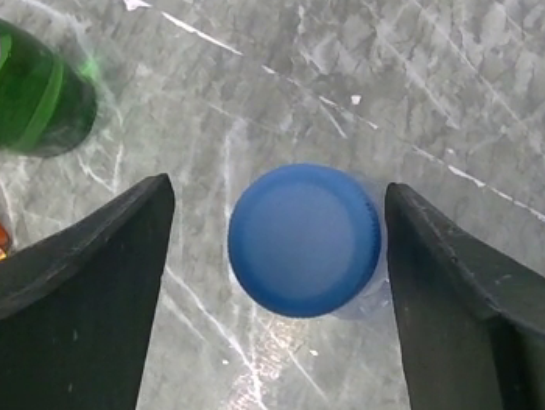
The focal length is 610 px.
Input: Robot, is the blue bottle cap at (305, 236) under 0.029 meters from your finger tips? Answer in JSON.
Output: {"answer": true}
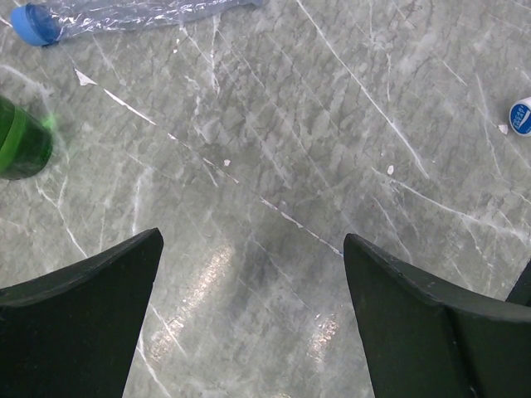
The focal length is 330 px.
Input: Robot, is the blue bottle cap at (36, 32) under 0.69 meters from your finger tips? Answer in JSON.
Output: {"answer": true}
